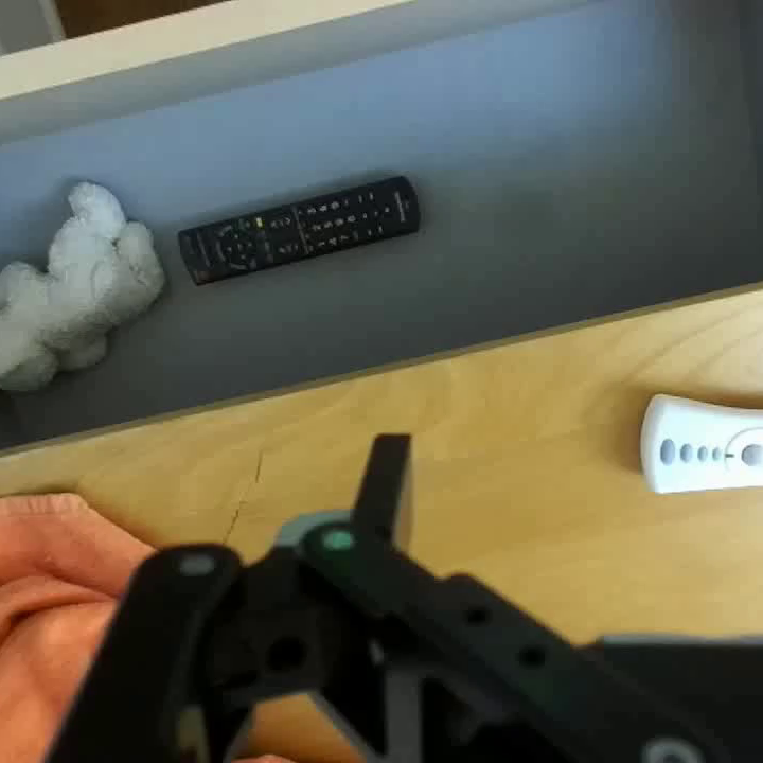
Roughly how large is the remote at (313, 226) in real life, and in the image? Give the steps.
Physical span ≈ 21.1 cm
Endpoints: (184, 259), (416, 201)
Span in pixels = √((416 − 184)² + (259 − 201)²) = 239 px
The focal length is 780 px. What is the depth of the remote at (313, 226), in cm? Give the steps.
Distance from the camera = focal length × physical span / span in pixels = 780 × 21.1 / 239 = 68.9 cm
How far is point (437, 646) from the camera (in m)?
0.087
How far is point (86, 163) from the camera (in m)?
0.692
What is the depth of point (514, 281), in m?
0.718
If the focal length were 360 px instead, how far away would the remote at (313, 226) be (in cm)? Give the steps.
Distance from the camera = focal length × physical span / span in pixels = 360 × 21.1 / 239 = 31.8 cm
